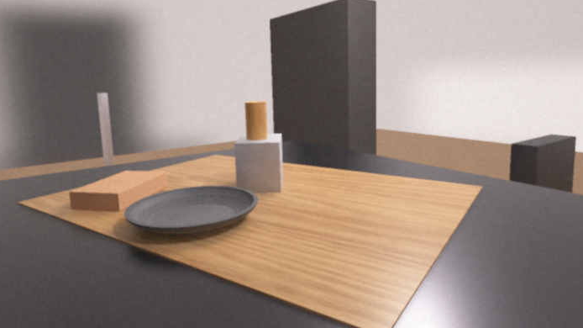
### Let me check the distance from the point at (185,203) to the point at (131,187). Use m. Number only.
0.081

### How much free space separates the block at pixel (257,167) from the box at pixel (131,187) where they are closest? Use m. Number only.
0.118

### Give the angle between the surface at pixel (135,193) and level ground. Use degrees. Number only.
90

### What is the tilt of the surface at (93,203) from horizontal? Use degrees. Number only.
90

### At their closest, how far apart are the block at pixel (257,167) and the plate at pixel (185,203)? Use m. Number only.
0.030

